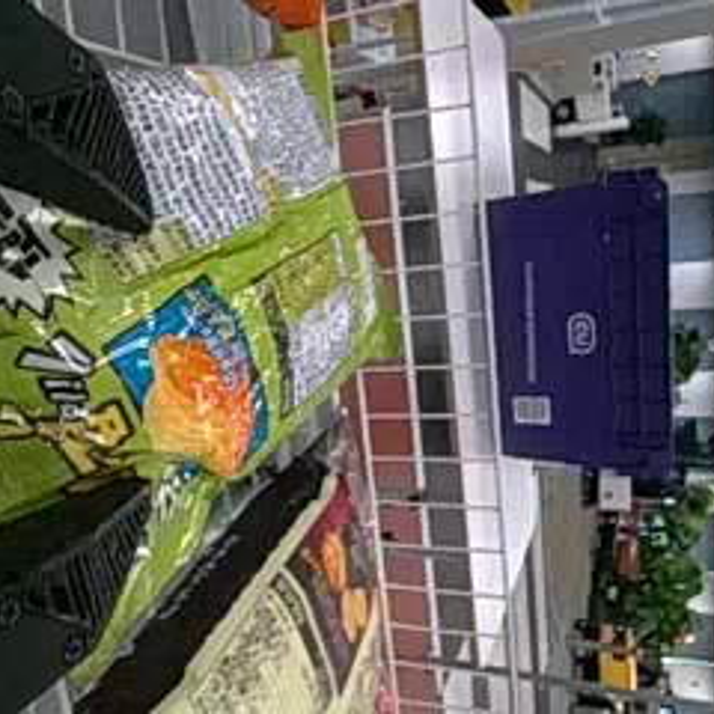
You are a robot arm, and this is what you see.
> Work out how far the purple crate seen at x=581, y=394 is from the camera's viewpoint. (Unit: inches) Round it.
about 46 inches
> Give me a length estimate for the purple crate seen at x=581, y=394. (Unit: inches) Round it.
about 20 inches
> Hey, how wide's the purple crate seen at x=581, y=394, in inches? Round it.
about 12 inches
